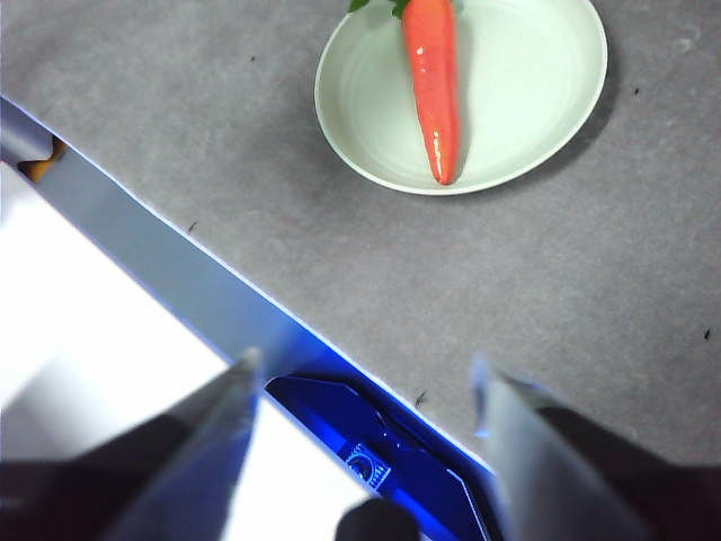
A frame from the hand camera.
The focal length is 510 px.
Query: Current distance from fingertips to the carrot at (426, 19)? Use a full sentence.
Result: From the fingertips, the distance to the carrot at (426, 19) comes to 293 millimeters.
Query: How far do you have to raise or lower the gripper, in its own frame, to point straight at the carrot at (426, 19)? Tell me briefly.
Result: Move the gripper 105 millimeters up.
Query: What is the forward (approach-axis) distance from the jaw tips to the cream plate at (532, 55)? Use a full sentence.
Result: The forward offset of the cream plate at (532, 55) from the gripper's fingertips along the approach axis is 274 millimeters.
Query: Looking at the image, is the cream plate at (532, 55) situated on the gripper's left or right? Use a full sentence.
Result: To bring the tool in line with the cream plate at (532, 55), nudge it right.
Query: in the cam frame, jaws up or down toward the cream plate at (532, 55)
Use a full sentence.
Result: In my own camera frame, to point at the cream plate at (532, 55) I have to go up.
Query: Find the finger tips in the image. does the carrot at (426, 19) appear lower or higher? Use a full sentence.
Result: In the image, the carrot at (426, 19) appears higher than the finger tips.
